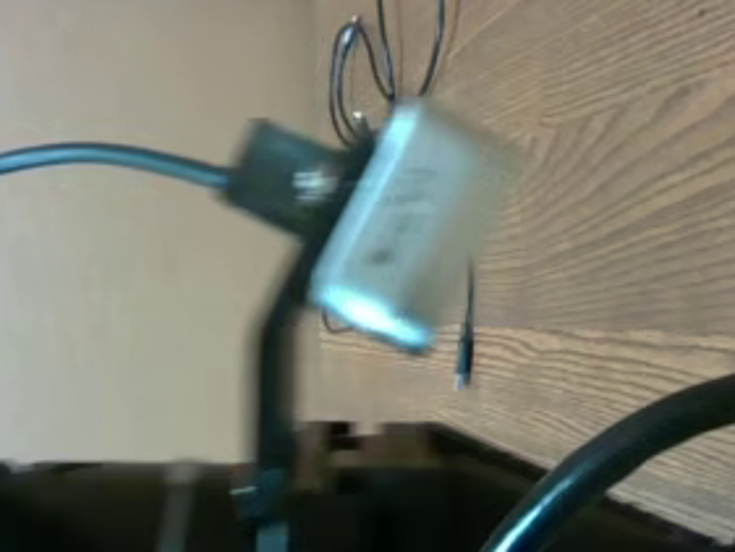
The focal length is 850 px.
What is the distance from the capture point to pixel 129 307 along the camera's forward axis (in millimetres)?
956

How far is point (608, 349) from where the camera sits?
0.451 meters

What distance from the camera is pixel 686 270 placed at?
0.390m

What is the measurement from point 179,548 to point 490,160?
0.281ft

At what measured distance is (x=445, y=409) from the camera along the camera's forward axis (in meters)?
0.658

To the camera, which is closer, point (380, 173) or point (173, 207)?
point (380, 173)

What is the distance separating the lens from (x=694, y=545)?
159 mm

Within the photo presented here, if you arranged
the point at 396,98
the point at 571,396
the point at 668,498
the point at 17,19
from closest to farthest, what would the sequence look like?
the point at 668,498 → the point at 571,396 → the point at 396,98 → the point at 17,19

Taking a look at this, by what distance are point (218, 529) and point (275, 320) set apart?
0.038 m

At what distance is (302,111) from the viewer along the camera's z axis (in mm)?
1025

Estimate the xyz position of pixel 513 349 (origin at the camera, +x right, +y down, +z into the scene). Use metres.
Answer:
(0.097, 0.048, 0.551)

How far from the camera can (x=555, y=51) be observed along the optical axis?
1.666ft

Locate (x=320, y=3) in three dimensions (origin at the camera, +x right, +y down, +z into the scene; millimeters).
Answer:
(-49, -306, 993)

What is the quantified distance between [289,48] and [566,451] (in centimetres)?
67.8

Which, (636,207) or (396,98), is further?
(396,98)

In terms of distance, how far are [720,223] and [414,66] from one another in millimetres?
403

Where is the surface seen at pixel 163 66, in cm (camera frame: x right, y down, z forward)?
(-21.8, -22.7, 97.7)

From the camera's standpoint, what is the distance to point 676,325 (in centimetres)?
39.6

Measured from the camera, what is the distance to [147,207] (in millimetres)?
967

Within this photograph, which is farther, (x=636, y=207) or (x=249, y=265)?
(x=249, y=265)

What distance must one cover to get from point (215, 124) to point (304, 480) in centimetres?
88.6

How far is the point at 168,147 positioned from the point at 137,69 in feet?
0.288

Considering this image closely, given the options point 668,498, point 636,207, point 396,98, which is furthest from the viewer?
point 396,98
